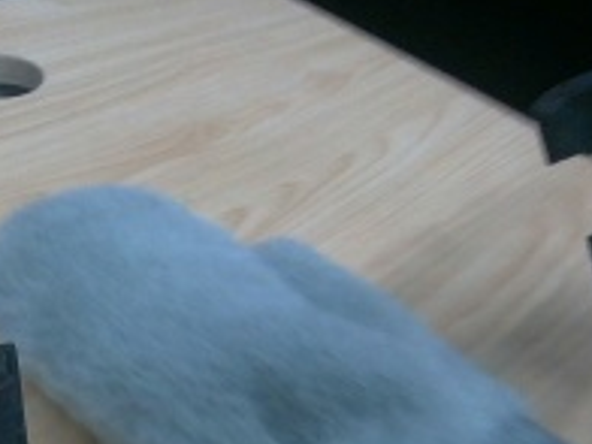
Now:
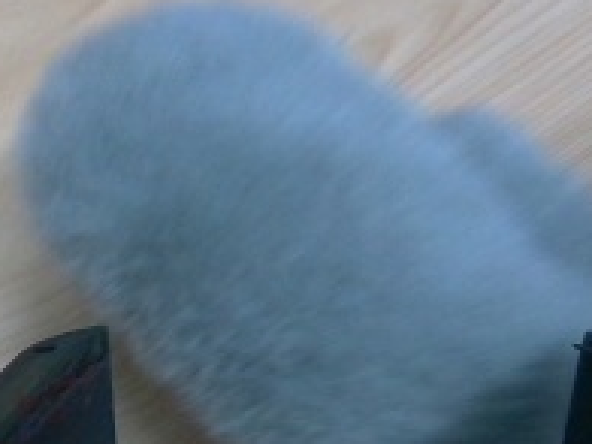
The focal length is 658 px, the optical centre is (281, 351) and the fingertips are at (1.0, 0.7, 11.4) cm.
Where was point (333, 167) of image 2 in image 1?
[167, 259]
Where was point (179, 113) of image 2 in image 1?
[69, 240]
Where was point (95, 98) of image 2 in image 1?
[18, 239]
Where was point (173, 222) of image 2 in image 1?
[64, 297]
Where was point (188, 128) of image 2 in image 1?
[75, 247]
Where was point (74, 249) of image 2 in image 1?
[3, 323]
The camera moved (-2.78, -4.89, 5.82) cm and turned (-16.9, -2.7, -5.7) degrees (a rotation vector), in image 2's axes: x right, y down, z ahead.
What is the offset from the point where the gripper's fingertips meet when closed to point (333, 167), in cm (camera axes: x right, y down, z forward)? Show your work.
In image 1: (167, 259)
Lens distortion: small
Without the rotation = (167, 259) rotated by (16.9, 2.7, 5.7) degrees = (211, 37)
Parallax in y = 37 - 167 = -130 px
Pixels from centre = 37 - 351 = -314 px
Depth = (focal length * move down - pixels from centre * move ahead) / parallax = (658 * (-4.89) - (-314) * 5.82) / (-130) = (-3217.62 - (-1827.48)) / (-130) = -1390.14 / (-130) = 10.7 cm
Right of the camera = (x - centre x) * depth / focal length = (333 - 281) * 10.7 / 658 = 0.8 cm
Down from the camera = (y - centre y) * depth / focal length = (167 - 351) * 10.7 / 658 = -3.0 cm
From the fingertips = (right, down, depth) - fingertips = (0.8, -3.0, 10.7) - (1.0, 0.7, 11.4) = (-0.2, -3.7, -0.7) cm
Would closing now pinch that exact spot? no
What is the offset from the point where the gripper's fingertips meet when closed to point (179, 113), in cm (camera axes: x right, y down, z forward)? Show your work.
In image 1: (69, 240)
Lens distortion: small
Without the rotation = (69, 240) rotated by (16.9, 2.7, 5.7) degrees = (106, 5)
Parallax in y = 5 - 113 = -108 px
Pixels from centre = 5 - 351 = -346 px
Depth = (focal length * move down - pixels from centre * move ahead) / parallax = (658 * (-4.89) - (-346) * 5.82) / (-108) = (-3217.62 - (-2013.72)) / (-108) = -1203.9 / (-108) = 11.1 cm
Right of the camera = (x - centre x) * depth / focal length = (179 - 281) * 11.1 / 658 = -1.7 cm
Down from the camera = (y - centre y) * depth / focal length = (113 - 351) * 11.1 / 658 = -4.0 cm
From the fingertips = (right, down, depth) - fingertips = (-1.7, -4.0, 11.1) - (1.0, 0.7, 11.4) = (-2.7, -4.7, -0.3) cm
Would closing now pinch that exact spot? no
